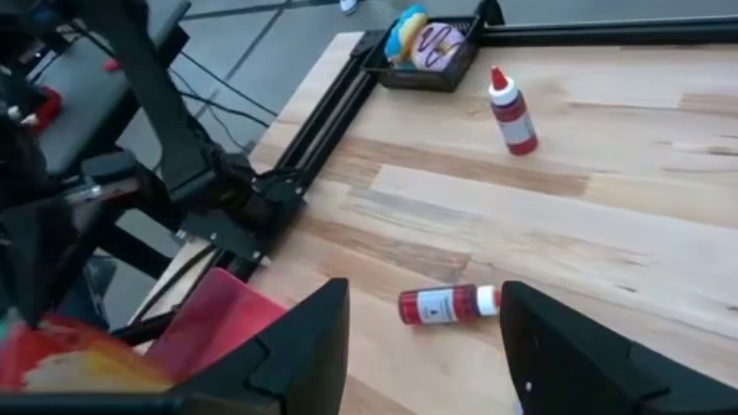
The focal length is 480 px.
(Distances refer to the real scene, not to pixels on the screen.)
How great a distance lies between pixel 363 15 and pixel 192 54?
1597 millimetres

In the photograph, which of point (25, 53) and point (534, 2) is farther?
point (534, 2)

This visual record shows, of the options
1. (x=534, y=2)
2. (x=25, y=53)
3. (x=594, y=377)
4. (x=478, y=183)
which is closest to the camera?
(x=594, y=377)

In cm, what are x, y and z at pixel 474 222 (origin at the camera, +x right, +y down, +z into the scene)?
(11.9, 1.8, 53.4)

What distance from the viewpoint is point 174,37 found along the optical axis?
40.43 inches

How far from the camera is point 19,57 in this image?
39.2 centimetres

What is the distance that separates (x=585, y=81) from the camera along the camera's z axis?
571 mm

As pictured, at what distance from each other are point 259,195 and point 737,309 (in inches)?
21.41

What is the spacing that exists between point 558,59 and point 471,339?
1.266ft

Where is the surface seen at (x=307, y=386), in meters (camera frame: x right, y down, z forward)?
(-0.009, 0.027, 0.070)

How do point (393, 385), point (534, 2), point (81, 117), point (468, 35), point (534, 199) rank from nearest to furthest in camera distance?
point (393, 385)
point (534, 199)
point (468, 35)
point (81, 117)
point (534, 2)

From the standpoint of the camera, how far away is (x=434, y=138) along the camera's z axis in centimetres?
64.2

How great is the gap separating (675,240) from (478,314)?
0.623ft

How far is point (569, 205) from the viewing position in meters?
0.489

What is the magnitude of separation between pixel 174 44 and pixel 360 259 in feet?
2.390

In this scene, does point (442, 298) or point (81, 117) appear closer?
point (442, 298)

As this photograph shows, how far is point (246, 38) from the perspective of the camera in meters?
3.404

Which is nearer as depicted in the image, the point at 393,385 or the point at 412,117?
the point at 393,385

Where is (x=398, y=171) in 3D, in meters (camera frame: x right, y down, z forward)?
(0.040, -0.047, 0.638)

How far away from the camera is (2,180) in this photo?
1.038ft

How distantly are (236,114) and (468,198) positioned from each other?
2.461m

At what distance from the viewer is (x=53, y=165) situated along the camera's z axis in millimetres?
858

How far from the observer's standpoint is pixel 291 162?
737 millimetres
